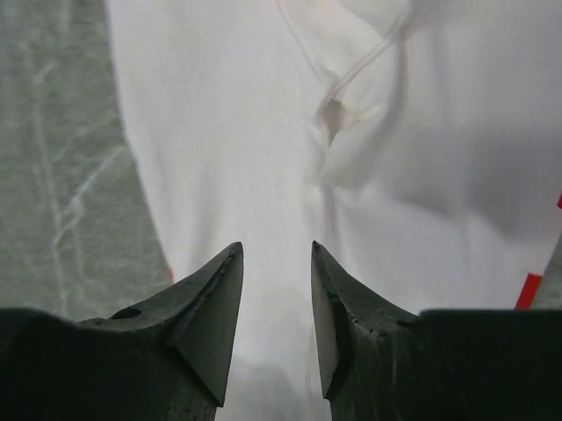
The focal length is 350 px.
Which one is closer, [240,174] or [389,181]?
[389,181]

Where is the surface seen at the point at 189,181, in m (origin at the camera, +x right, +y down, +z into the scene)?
(-0.065, -0.018, 0.226)

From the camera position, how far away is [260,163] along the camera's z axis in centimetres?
20.1

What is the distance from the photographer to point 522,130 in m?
0.15

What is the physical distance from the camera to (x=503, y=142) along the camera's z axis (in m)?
0.15

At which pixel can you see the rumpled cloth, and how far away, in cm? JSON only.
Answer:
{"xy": [229, 132], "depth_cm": 20.0}

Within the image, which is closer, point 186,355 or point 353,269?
point 186,355

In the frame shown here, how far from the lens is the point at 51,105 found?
0.24 metres

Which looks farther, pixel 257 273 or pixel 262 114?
pixel 257 273

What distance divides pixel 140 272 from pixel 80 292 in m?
0.10

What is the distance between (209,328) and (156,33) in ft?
0.56

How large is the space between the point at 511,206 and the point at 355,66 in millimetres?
100

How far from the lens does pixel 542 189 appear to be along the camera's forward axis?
15.6 cm

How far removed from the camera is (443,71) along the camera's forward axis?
5.93 inches

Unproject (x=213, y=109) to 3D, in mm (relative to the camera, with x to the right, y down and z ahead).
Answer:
(-43, -57, 198)

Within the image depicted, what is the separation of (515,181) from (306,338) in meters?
0.17

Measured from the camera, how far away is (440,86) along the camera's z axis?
0.504 ft

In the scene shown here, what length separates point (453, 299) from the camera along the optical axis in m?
0.20
